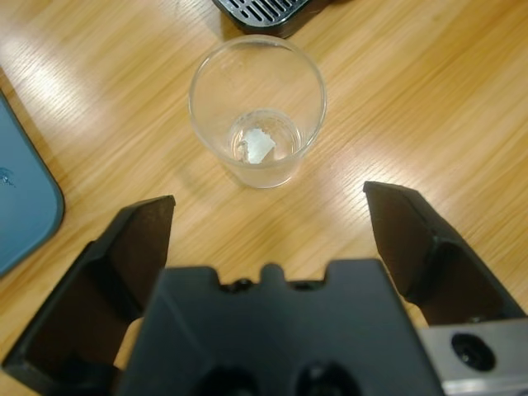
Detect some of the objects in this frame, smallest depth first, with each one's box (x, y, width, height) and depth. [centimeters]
white paper scrap: [242, 128, 34, 36], 20.8 cm
blue tray: [0, 93, 64, 183], 21.1 cm

